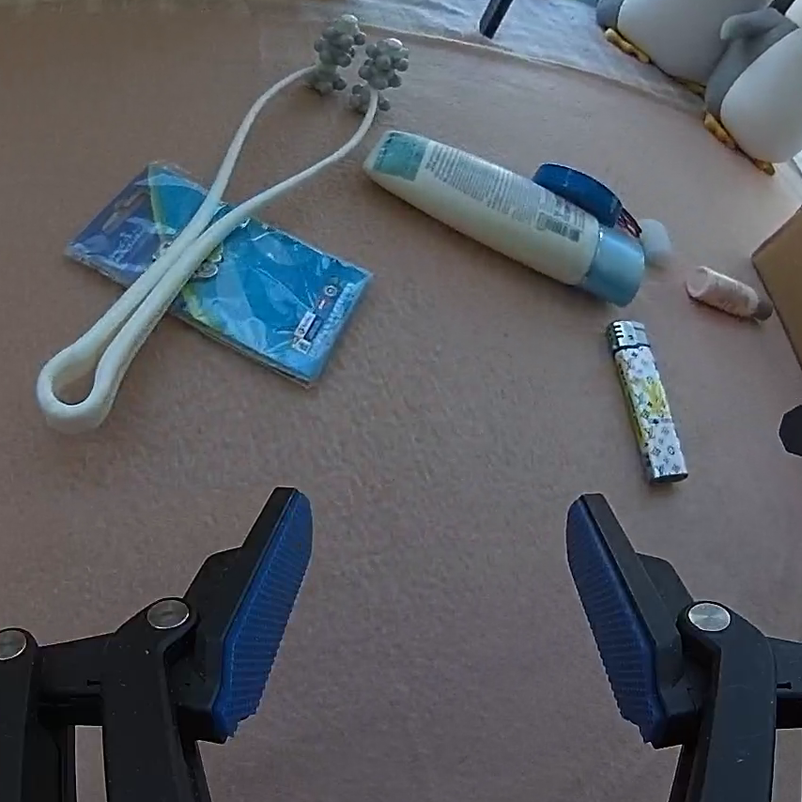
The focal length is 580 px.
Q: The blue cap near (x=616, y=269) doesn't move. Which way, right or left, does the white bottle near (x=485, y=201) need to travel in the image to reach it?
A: Right.
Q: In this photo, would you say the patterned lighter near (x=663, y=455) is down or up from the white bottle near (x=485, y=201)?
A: Down.
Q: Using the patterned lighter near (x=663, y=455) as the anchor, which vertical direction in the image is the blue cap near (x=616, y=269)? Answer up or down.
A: Up.
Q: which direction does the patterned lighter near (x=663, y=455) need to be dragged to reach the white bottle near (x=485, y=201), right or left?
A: Left.
